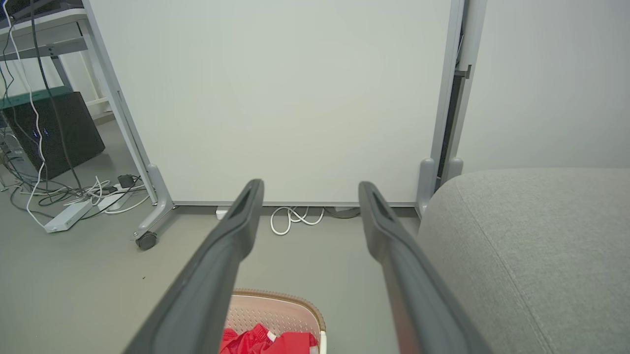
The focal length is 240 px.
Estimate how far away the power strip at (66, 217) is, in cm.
97.4
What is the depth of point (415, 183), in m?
0.771
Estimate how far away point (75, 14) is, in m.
0.659
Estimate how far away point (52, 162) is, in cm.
146.8
